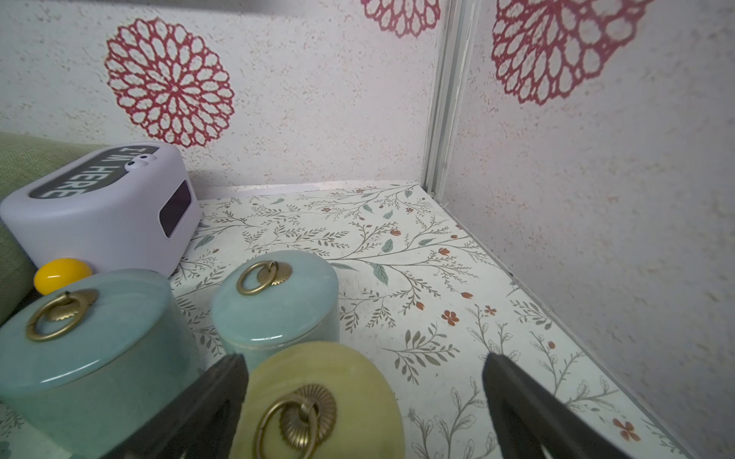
Of the point at (407,150) and the point at (586,308), the one nearer the lens is the point at (586,308).
The camera depth at the point at (63,122) is 39 cm.
The point at (407,150) lies at a distance from the point at (586,308) of about 39 cm.
